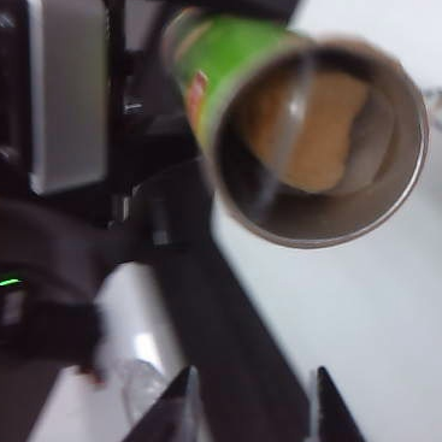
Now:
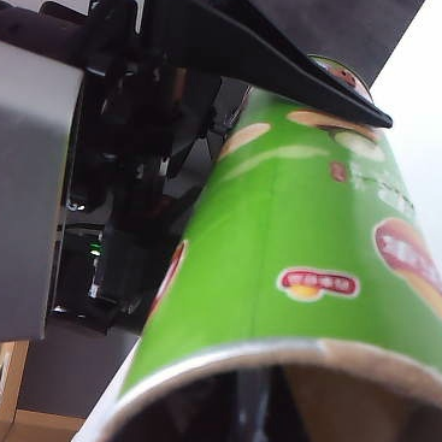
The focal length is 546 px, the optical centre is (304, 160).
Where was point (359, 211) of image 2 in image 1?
moved
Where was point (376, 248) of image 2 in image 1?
moved
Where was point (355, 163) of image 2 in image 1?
moved
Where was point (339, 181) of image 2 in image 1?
moved
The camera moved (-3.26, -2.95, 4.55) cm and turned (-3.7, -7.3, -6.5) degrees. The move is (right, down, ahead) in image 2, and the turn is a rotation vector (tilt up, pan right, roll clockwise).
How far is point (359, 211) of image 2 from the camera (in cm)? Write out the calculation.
Same point in image 1: it moved, so can't triangulate
Depth ≈ 12.1 cm
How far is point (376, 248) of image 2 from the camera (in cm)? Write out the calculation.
Same point in image 1: it moved, so can't triangulate
Depth ≈ 10.8 cm
